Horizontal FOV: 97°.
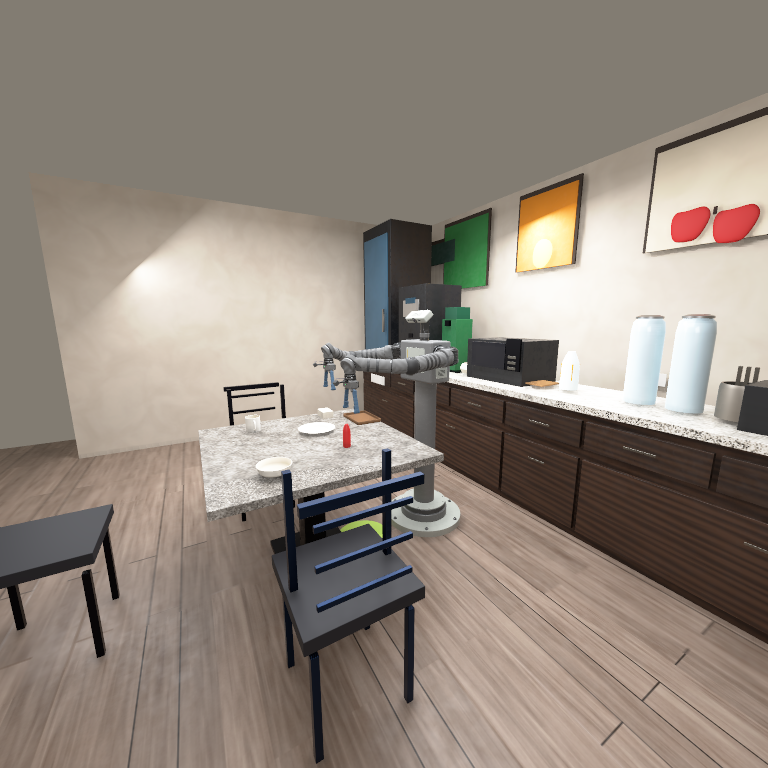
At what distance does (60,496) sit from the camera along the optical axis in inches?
112.40

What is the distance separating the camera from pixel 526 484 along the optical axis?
2558 millimetres

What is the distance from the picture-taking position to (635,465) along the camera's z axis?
1.90 meters

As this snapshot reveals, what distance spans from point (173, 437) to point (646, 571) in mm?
4544

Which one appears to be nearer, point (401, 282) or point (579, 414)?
point (579, 414)

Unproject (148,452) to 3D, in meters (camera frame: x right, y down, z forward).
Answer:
(-2.637, 0.767, 3.811)

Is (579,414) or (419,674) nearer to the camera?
(419,674)

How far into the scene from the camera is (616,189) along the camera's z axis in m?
2.85

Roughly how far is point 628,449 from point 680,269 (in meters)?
1.60

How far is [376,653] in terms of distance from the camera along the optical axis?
1.49m

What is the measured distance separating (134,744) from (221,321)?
12.213 feet

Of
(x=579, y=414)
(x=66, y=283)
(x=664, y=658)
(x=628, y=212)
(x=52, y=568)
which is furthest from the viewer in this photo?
(x=66, y=283)

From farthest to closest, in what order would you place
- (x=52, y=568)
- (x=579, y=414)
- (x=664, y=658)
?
(x=579, y=414) → (x=664, y=658) → (x=52, y=568)

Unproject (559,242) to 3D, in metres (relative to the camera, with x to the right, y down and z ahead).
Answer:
(1.679, -1.354, 3.256)

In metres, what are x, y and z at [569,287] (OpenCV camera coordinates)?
(1.784, -0.928, 3.272)

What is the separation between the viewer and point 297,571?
4.193 ft

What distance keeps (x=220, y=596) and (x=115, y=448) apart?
293.3 centimetres

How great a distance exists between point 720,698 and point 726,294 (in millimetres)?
2338

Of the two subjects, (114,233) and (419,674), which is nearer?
(419,674)

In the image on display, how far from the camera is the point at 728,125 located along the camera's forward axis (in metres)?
2.21

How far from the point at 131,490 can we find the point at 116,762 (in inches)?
89.21

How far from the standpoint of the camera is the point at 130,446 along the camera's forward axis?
3856 millimetres

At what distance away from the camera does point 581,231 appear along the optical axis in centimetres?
312.6
